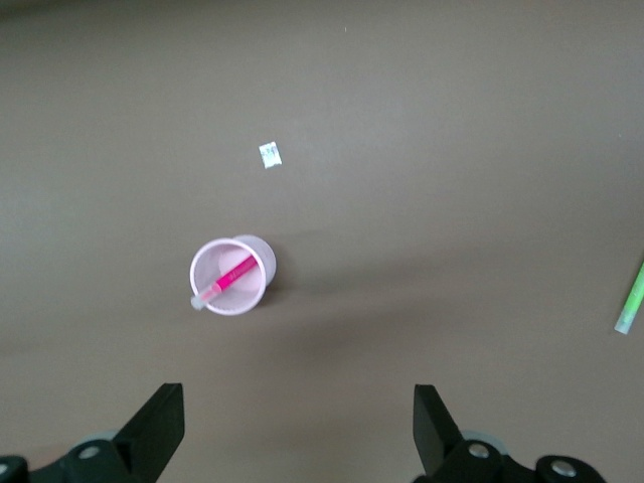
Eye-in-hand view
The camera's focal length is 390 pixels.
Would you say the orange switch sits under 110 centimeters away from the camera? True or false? I can't find the orange switch in this picture.
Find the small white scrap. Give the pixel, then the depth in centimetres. 270,153, 52 centimeters
